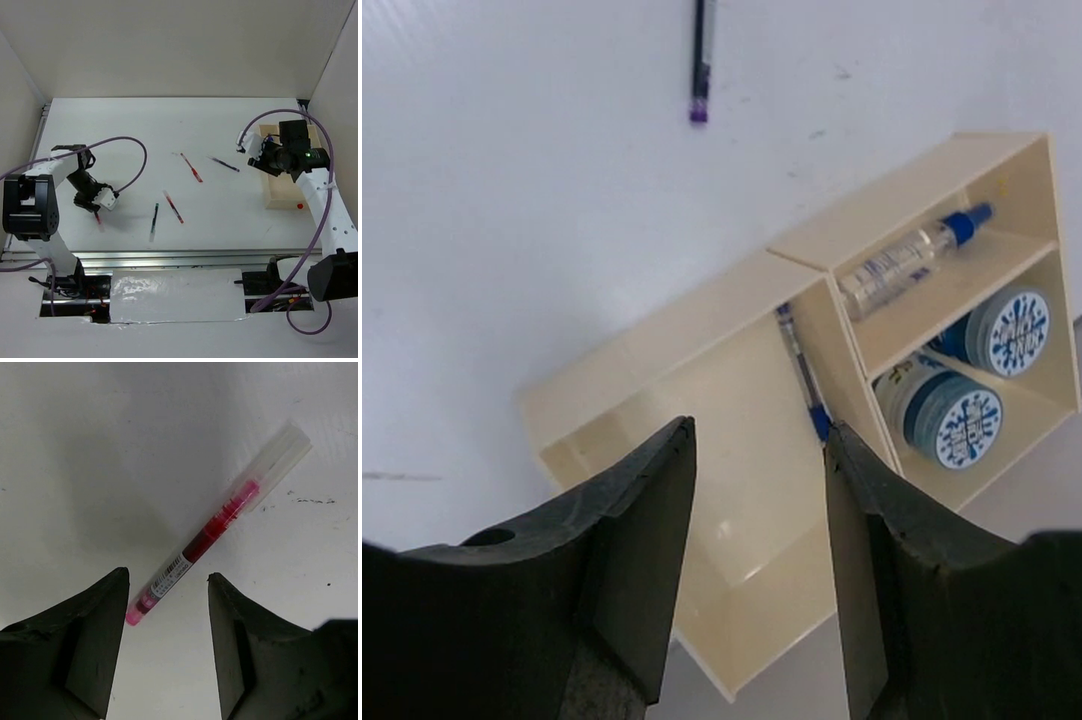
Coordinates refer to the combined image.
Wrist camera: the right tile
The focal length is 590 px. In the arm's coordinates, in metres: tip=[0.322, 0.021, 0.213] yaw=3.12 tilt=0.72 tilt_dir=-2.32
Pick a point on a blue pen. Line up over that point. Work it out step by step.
Blue pen: pixel (809, 390)
Going straight down, the gripper lands at: (582, 275)
Offset right in the picture ≈ 0.139 m
Offset up in the picture ≈ -0.093 m
Picture right, in the arm's axes = (cos(yaw), sin(yaw)) = (cos(3.12), sin(3.12)) = (-1.000, 0.022)
Picture up, in the arm's axes = (-sin(yaw), cos(yaw)) = (-0.022, -1.000)
Move = offset right * picture right + offset up * picture up = 0.139 * (-1.000, 0.022) + (-0.093) * (-0.022, -1.000) = (-0.137, 0.096) m
Goal = tip + move = (0.322, 0.021) + (-0.137, 0.096) = (0.185, 0.117) m
Length of the move = sqrt((-0.137)^2 + 0.096^2) = 0.167 m
Already lined up (within 0.02 m)? 0.167 >= 0.02, so no
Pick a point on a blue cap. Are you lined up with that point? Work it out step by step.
Blue cap: pixel (959, 226)
Going straight down, the gripper lands at: (582, 275)
Offset right in the picture ≈ 0.244 m
Offset up in the picture ≈ 0.012 m
Picture right, in the arm's axes = (cos(yaw), sin(yaw)) = (cos(3.12), sin(3.12)) = (-1.000, 0.022)
Picture up, in the arm's axes = (-sin(yaw), cos(yaw)) = (-0.022, -1.000)
Move = offset right * picture right + offset up * picture up = 0.244 * (-1.000, 0.022) + 0.012 * (-0.022, -1.000) = (-0.244, -0.007) m
Goal = tip + move = (0.322, 0.021) + (-0.244, -0.007) = (0.078, 0.014) m
Length of the move = sqrt((-0.244)^2 + (-0.007)^2) = 0.244 m
Lined up (within 0.02 m)? 0.244 >= 0.02, so no
